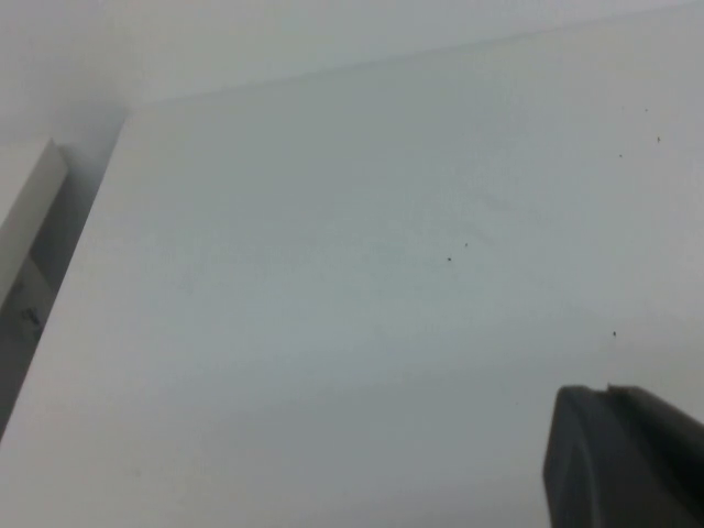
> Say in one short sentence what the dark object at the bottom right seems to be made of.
It seems to be made of dark plastic or rubber.
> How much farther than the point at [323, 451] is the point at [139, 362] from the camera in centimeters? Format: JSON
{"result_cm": 6.4}
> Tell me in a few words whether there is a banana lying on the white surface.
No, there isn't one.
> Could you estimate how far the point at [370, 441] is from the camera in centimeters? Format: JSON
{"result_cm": 28.0}
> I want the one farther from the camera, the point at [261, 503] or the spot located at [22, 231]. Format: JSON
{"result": "spot located at [22, 231]"}
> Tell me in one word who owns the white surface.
Unknown
